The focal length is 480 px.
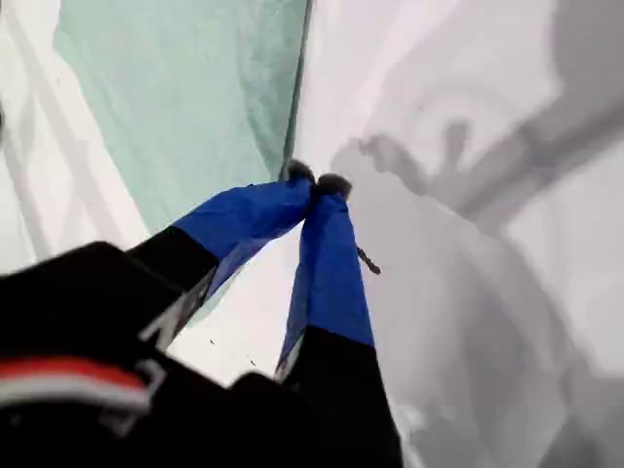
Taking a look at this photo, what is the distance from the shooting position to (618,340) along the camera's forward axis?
0.15m

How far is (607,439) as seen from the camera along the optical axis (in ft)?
0.51

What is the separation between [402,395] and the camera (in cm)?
20.8

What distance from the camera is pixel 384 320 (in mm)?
208

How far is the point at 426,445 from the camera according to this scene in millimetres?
204
